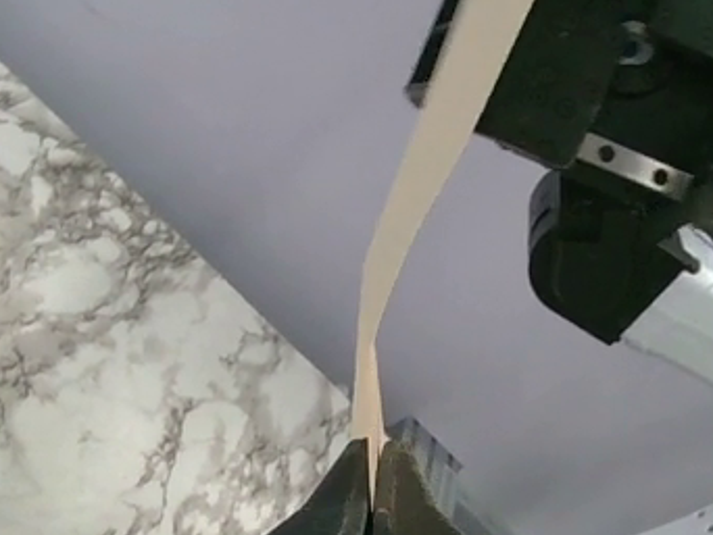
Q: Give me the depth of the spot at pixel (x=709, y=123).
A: About 27.8cm
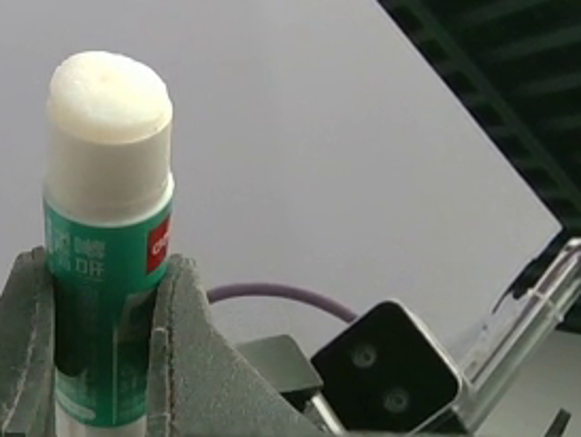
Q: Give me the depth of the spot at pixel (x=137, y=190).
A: About 11.5cm
